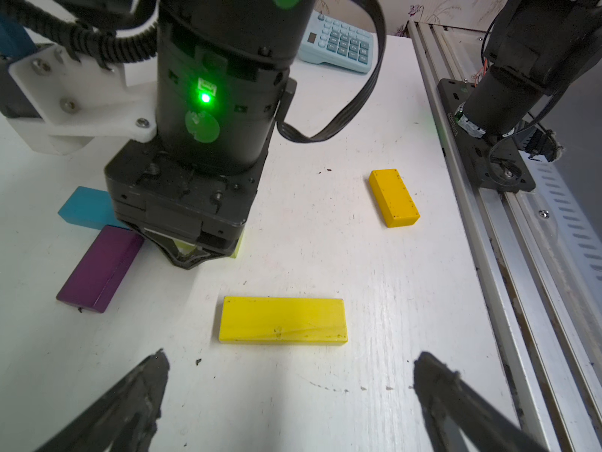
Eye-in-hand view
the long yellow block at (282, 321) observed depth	7 inches
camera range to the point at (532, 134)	13 inches
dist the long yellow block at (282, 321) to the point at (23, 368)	7 inches
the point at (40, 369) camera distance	6 inches
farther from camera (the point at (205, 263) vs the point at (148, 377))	the point at (205, 263)
